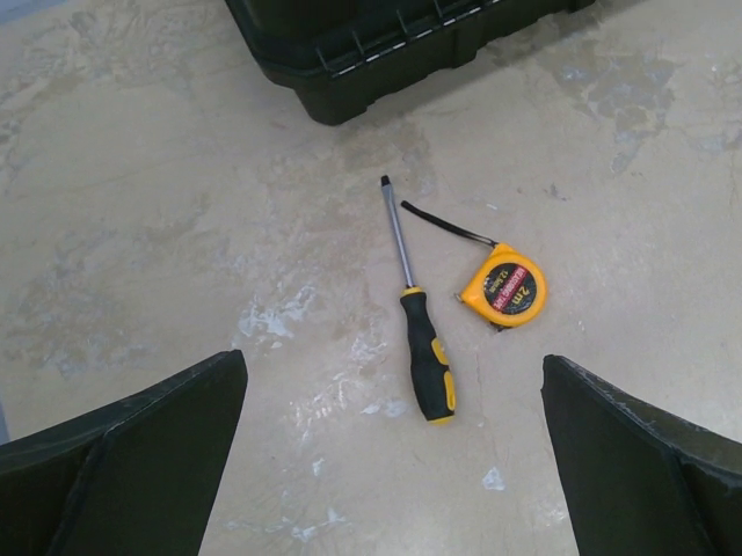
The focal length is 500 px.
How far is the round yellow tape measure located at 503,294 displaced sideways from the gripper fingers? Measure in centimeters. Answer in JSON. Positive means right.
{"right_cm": 7.3}
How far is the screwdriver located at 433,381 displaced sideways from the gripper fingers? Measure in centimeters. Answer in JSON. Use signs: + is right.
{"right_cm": 1.9}
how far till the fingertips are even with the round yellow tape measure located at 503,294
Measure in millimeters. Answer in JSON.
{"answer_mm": 164}
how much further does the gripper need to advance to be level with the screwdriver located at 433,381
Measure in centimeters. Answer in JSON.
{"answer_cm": 10.6}
